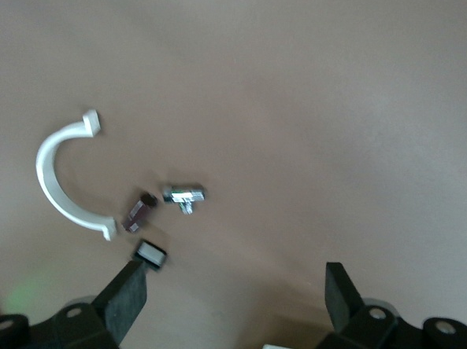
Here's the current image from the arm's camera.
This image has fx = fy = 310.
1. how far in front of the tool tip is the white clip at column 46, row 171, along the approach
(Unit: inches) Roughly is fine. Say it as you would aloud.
eleven inches
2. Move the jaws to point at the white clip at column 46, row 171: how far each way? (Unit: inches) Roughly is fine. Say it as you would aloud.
left: eleven inches, up: one inch
